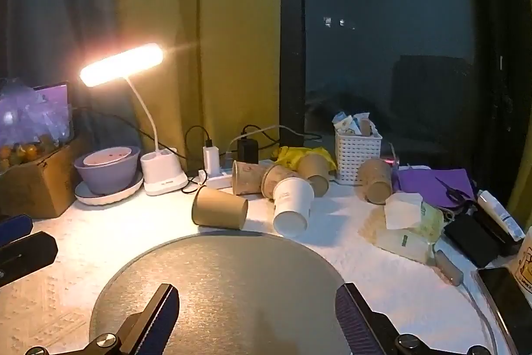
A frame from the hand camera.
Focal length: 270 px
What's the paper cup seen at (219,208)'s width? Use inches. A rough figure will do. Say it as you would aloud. two inches
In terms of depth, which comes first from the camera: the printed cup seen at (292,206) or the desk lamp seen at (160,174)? the printed cup
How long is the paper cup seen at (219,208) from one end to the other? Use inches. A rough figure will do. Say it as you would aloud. three inches
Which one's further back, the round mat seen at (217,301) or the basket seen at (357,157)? the basket
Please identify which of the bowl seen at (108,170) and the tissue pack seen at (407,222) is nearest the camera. the tissue pack
